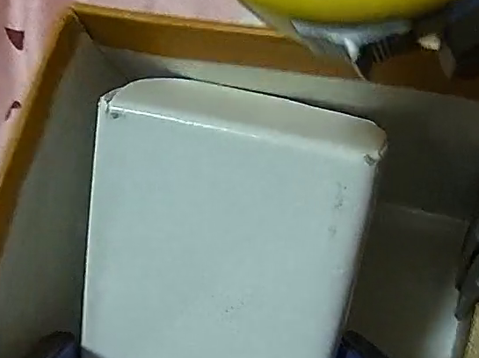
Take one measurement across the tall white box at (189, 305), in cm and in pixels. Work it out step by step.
Actual span ≈ 5.1 cm
Opposite edges: (82, 297), (344, 318)
Span in the image = √((344 − 82)² + (318 − 297)²) = 263 px
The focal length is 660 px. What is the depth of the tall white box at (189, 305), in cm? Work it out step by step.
Distance = focal length × actual span ÷ span in the image = 660 × 5.1 ÷ 263 = 12.8 cm
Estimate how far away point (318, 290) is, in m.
0.112
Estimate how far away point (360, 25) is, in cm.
8.2
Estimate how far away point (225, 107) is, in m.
0.117
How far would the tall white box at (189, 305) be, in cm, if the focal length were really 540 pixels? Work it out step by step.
Distance = focal length × actual span ÷ span in the image = 540 × 5.1 ÷ 263 = 10.5 cm
